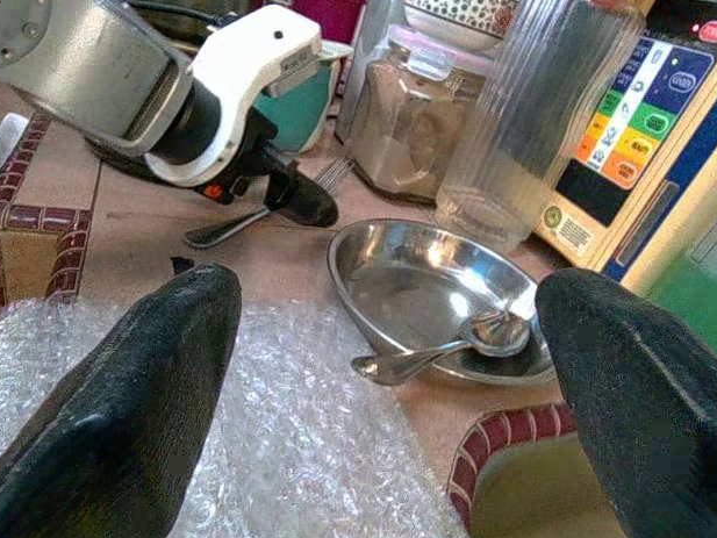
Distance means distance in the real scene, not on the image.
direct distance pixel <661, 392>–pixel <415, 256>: 28 centimeters
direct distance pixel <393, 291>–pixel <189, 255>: 14 centimeters
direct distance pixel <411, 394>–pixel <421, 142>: 25 centimeters
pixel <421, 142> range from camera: 42 centimeters
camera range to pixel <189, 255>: 29 centimeters
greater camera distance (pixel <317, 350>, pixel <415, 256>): Pixel <415, 256>
